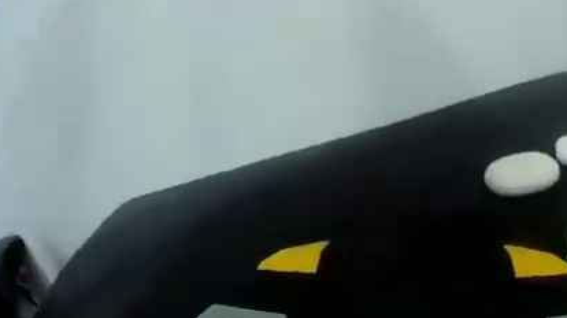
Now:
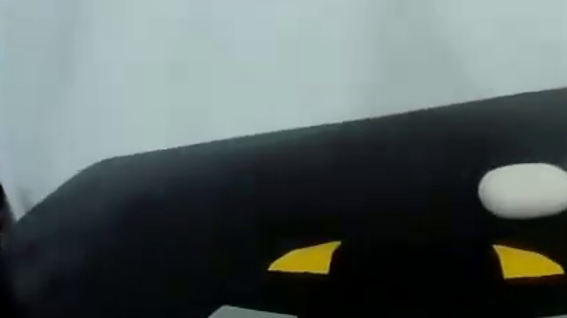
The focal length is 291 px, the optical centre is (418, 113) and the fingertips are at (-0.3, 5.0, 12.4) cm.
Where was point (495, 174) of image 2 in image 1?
[493, 166]
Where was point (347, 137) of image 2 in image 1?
[355, 149]
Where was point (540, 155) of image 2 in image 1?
[529, 144]
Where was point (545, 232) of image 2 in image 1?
[537, 204]
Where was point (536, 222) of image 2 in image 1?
[526, 199]
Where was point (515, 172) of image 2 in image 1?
[509, 161]
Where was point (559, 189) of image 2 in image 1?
[546, 171]
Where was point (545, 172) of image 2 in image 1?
[534, 158]
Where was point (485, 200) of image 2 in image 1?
[487, 187]
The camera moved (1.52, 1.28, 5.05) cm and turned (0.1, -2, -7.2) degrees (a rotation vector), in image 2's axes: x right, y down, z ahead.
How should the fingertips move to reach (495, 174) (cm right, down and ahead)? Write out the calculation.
In image 1: (493, 166)
Lens distortion: small
Without the rotation = (493, 166) rotated by (-0.1, 2, 7.2) degrees = (497, 177)
Parallax in y = 177 − 174 = 3 px, too small to triangulate
Depth ≈ 17.4 cm
Right of the camera ≈ 4.8 cm
Down from the camera ≈ 3.8 cm
Offset = (right, down, depth) − fingertips = (4.8, 3.8, 17.4) − (-0.3, 5.0, 12.4) = (5.1, -1.2, 5.0) cm
Would the fingertips close on that exact spot? no
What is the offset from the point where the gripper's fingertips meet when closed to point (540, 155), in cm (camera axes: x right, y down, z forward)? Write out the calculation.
In image 1: (529, 144)
Lens distortion: small
Without the rotation = (529, 144) rotated by (-0.1, 2, 7.2) degrees = (536, 159)
Parallax in x = 536 − 540 = -4 px, too small to triangulate
Depth ≈ 25.1 cm
Right of the camera ≈ 11.3 cm
Down from the camera ≈ 3.9 cm
Offset = (right, down, depth) − fingertips = (11.3, 3.9, 25.1) − (-0.3, 5.0, 12.4) = (11.6, -1.1, 12.7) cm
Would the fingertips close on that exact spot? no
